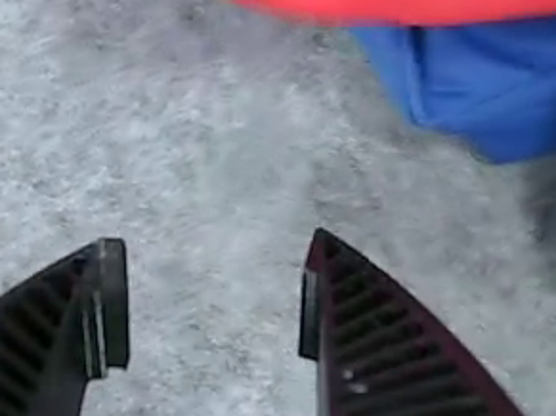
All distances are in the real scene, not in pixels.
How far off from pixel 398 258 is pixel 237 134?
0.05 metres

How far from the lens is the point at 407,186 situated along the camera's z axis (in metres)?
0.20

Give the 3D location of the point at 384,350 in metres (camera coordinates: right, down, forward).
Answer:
(0.012, 0.017, 0.108)

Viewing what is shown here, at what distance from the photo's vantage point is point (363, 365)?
105mm

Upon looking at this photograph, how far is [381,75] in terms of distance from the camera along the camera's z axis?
18.0cm

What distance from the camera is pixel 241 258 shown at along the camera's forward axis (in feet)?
0.67

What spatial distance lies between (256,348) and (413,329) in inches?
4.12

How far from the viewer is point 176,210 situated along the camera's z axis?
197mm

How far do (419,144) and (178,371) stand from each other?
7.9 centimetres

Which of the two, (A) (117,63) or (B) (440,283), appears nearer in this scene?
(A) (117,63)

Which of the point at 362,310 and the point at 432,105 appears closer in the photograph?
the point at 362,310

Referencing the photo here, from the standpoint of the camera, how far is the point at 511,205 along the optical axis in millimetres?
205

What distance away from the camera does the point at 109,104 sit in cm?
18.5

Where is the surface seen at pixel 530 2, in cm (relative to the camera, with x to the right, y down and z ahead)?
(4.2, -3.4, 14.8)

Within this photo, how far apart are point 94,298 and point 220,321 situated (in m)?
0.09

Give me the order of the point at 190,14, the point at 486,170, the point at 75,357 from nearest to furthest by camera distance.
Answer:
the point at 75,357
the point at 190,14
the point at 486,170

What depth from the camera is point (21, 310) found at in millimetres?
111

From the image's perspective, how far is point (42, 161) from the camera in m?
0.19

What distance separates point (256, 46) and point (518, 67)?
0.174 ft

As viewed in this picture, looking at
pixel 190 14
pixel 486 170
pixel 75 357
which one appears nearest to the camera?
pixel 75 357

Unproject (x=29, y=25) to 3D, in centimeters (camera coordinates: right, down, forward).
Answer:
(-5.2, -3.8, 17.5)

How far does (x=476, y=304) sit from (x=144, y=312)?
7.8 cm
